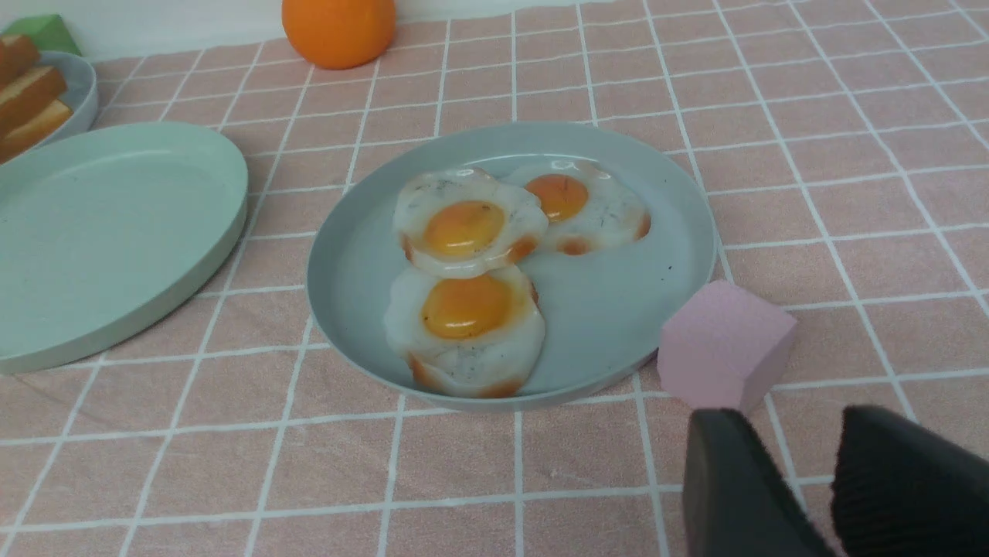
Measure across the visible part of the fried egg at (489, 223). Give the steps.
Actual span ≈ 7.8 cm
Edges: (392, 223), (548, 223)
Span in pixels = 548 - 392 = 156 px
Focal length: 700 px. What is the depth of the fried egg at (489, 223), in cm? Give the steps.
Depth = focal length × actual span / span in pixels = 700 × 7.8 / 156 = 35.0 cm
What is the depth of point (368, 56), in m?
0.490
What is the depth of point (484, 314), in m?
0.299
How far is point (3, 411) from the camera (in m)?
0.309
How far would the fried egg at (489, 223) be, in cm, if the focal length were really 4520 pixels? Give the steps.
Depth = focal length × actual span / span in pixels = 4520 × 7.8 / 156 = 226.0 cm
